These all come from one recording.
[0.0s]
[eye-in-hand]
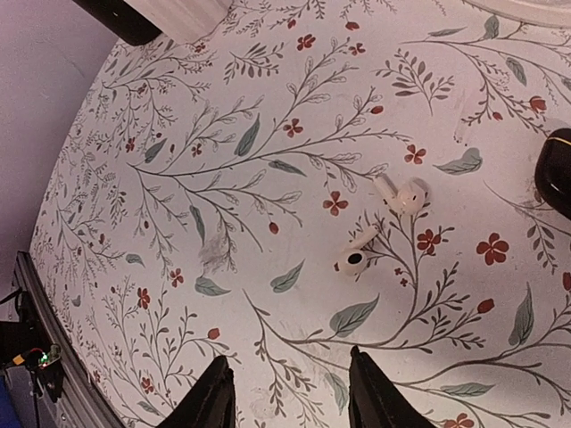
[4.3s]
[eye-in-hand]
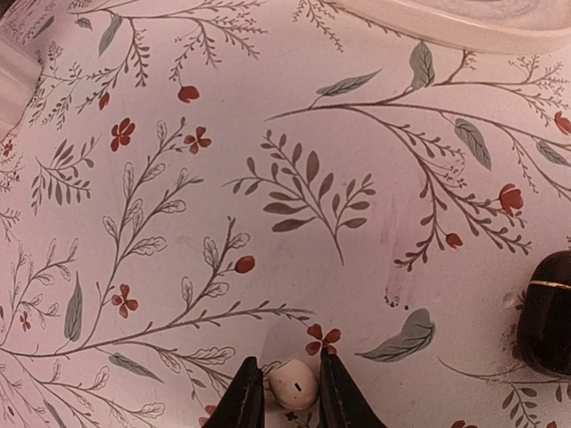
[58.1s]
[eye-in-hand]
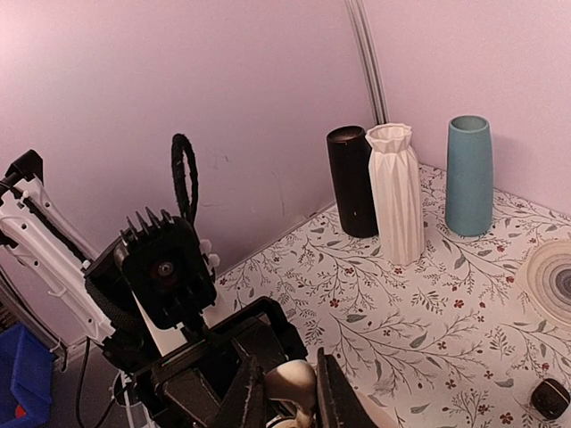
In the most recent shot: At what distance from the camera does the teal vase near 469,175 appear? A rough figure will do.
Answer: About 0.44 m
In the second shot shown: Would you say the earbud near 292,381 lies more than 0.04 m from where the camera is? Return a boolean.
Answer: True
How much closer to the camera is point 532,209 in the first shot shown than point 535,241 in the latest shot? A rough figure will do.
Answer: 0.31 m
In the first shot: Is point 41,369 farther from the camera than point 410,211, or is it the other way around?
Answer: Point 41,369
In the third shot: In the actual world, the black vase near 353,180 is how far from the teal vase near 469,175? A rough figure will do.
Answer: About 0.21 m
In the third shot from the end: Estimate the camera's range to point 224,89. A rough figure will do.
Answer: About 0.24 m
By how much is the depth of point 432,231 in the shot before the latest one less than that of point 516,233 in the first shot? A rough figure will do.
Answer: 0.03 m
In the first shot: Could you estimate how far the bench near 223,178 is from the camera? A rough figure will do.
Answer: About 0.22 m
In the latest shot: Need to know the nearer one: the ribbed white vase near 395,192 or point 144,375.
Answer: Point 144,375
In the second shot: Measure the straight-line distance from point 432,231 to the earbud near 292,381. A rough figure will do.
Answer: About 0.07 m
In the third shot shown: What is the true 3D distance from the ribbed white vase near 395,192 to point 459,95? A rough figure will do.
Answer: About 0.34 m
